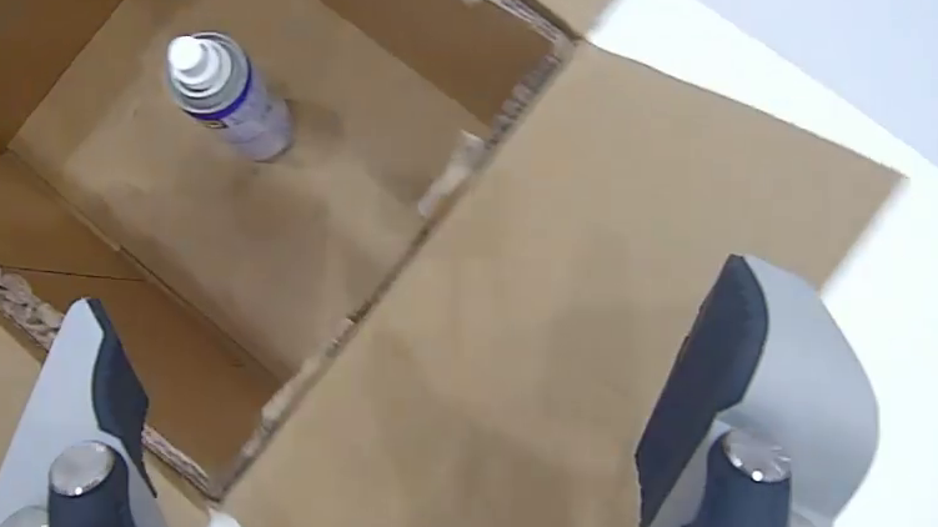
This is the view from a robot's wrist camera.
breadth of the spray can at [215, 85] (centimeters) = 4.0
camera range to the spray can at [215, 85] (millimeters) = 303
